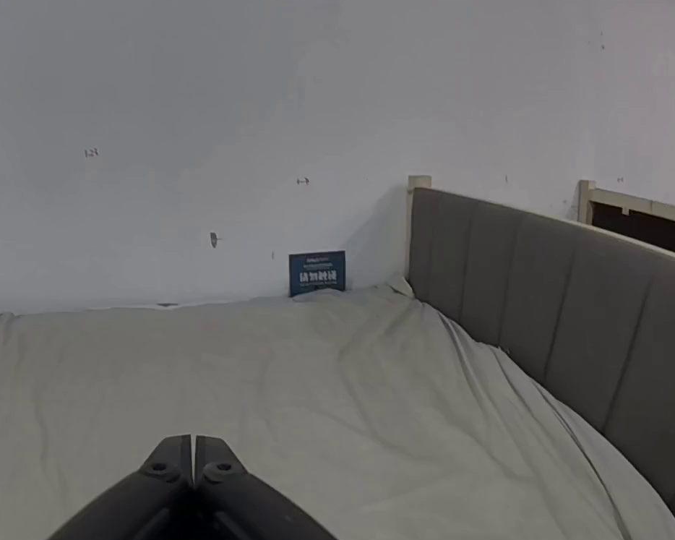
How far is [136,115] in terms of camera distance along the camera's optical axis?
3.257 feet

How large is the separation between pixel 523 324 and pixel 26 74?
1.393 m

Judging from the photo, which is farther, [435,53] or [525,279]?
[435,53]

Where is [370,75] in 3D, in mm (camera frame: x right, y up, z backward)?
(129, 576, -1169)

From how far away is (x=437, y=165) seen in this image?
1.306 meters

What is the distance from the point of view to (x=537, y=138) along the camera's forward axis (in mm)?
1405

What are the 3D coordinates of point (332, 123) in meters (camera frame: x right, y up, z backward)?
(0.000, 0.427, -1.171)

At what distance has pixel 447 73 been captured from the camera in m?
1.242

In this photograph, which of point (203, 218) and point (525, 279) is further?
point (203, 218)

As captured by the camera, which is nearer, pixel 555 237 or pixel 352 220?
pixel 555 237

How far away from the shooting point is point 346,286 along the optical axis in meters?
1.314

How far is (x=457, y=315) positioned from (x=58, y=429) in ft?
2.821

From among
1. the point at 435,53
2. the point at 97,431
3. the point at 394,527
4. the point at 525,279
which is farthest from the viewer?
the point at 435,53

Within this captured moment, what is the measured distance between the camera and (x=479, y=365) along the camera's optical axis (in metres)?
0.759

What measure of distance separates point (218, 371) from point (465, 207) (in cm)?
65.2

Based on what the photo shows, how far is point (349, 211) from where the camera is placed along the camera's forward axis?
125.5 centimetres

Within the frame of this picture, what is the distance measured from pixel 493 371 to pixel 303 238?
0.699 metres

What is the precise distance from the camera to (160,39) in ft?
3.138

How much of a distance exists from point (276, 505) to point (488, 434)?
0.603m

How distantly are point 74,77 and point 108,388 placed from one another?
34.62 inches

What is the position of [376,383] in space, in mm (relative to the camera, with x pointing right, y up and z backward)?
(79, -204, -744)

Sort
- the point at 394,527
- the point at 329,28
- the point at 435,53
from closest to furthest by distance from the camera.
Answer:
the point at 394,527 → the point at 329,28 → the point at 435,53

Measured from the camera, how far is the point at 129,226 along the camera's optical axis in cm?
106.5
